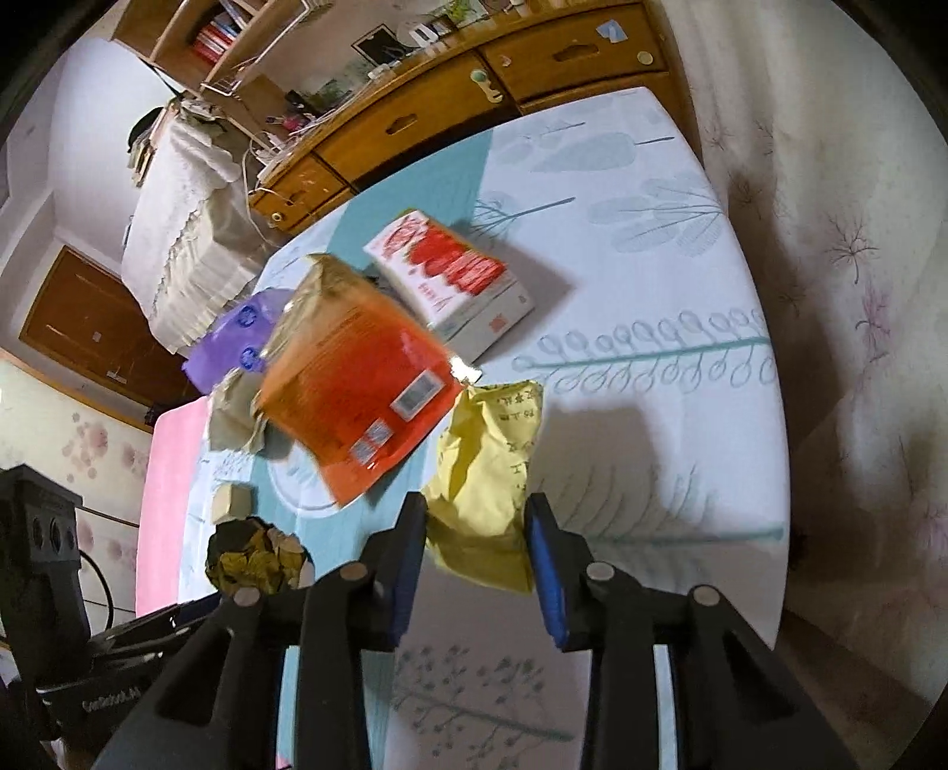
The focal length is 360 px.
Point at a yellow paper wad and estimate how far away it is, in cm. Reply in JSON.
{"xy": [475, 496], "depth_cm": 10.8}
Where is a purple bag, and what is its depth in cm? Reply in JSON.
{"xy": [238, 335], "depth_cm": 31.8}
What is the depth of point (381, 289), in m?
0.241
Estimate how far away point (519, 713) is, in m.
0.126
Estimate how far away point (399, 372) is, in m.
0.210
